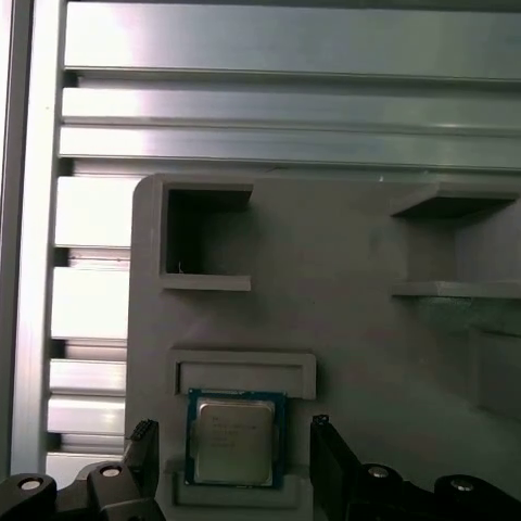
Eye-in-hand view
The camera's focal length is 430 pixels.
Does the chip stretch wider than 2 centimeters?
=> Yes.
